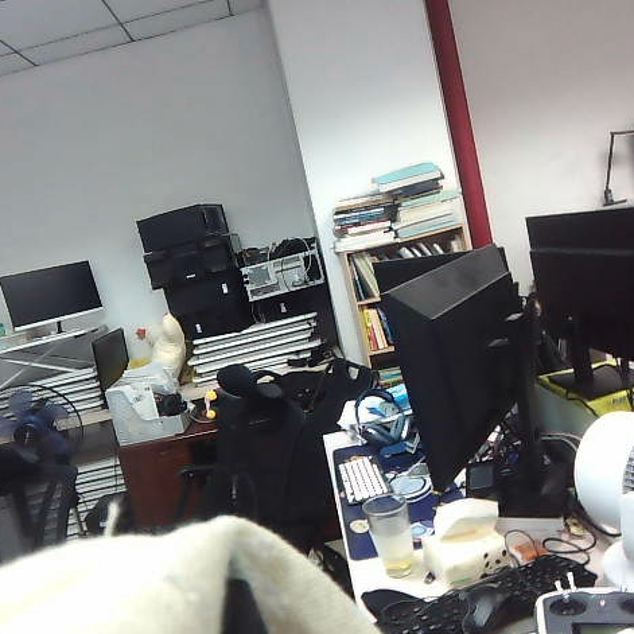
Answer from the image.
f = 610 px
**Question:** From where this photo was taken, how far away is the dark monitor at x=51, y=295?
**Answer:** 3.67 m

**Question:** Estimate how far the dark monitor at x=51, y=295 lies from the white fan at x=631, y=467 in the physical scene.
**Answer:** 3.32 m

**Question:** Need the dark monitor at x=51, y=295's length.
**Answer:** 0.52 m

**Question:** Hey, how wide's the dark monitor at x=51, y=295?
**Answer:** 0.33 m

